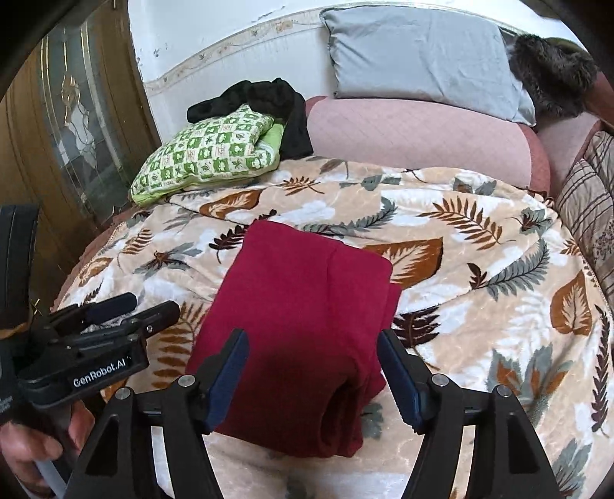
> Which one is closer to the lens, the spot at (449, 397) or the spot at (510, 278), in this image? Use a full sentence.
Between the spot at (449, 397) and the spot at (510, 278), the one that comes first in depth is the spot at (449, 397).
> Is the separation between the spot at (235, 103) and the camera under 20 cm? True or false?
False
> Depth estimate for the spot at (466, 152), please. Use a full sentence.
The image puts the spot at (466, 152) at a depth of 42.7 cm.
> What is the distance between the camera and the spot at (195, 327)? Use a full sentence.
Judging by eye, the spot at (195, 327) is 29.7 cm from the camera.
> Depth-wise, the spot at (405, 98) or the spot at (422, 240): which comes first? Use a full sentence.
Between the spot at (422, 240) and the spot at (405, 98), the nearer to the camera turns out to be the spot at (422, 240).
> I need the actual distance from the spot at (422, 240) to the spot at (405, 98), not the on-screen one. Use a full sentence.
The direct distance between the spot at (422, 240) and the spot at (405, 98) works out to 46.5 cm.
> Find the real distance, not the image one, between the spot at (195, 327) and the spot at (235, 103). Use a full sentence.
The actual distance between the spot at (195, 327) and the spot at (235, 103) is close to 66.3 cm.
